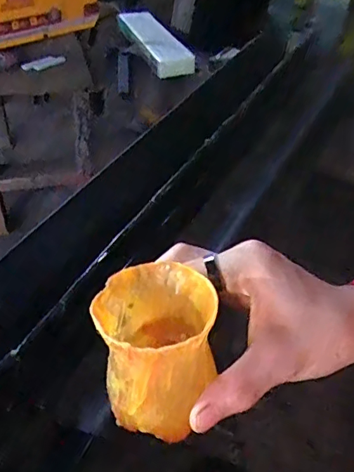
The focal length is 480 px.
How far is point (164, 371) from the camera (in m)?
0.216
